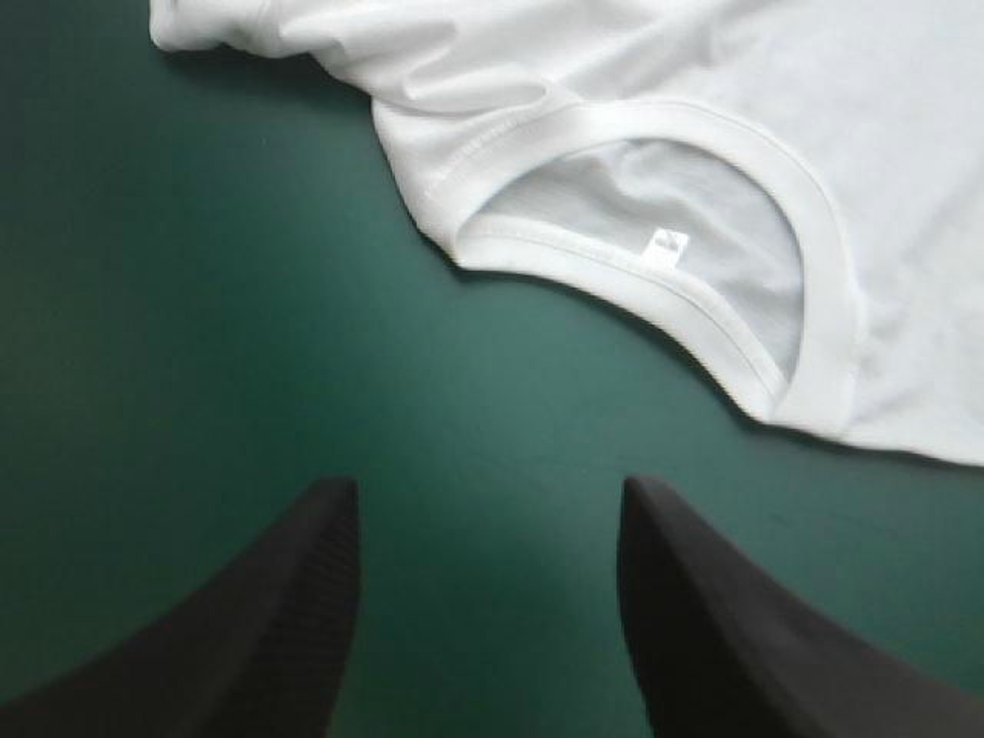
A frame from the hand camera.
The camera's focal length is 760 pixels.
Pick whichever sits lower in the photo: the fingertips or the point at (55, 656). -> The point at (55, 656)
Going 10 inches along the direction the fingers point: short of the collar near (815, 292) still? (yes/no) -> No
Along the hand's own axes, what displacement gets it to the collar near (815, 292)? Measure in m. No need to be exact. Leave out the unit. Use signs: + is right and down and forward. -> +0.14, +0.03, +0.20
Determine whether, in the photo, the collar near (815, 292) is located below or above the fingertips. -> Above
